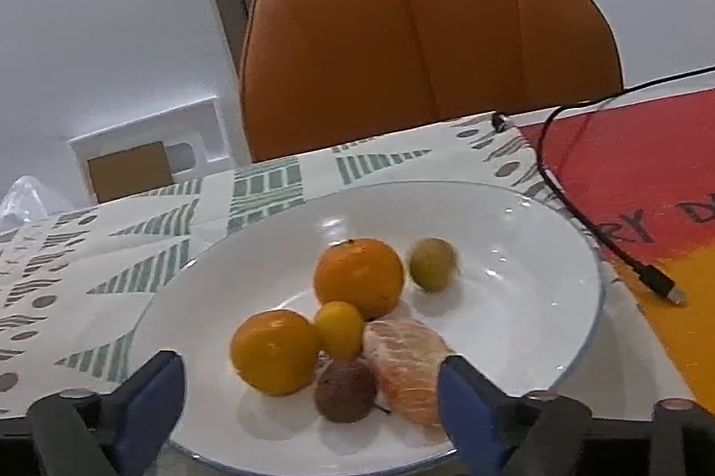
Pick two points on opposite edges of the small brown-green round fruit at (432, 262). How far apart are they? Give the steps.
Actual size: about 2.6 cm
Edge pixels: (432, 238), (432, 292)
Size in pixels = 292 - 238 = 54 px
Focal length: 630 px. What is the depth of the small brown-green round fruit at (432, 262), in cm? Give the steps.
Depth = focal length * actual size / size in pixels = 630 * 2.6 / 54 = 30.3 cm
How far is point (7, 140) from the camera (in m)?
1.781
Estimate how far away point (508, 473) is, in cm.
7.1
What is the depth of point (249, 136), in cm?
71.1
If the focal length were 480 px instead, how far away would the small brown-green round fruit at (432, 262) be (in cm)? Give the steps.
Depth = focal length * actual size / size in pixels = 480 * 2.6 / 54 = 23.1 cm
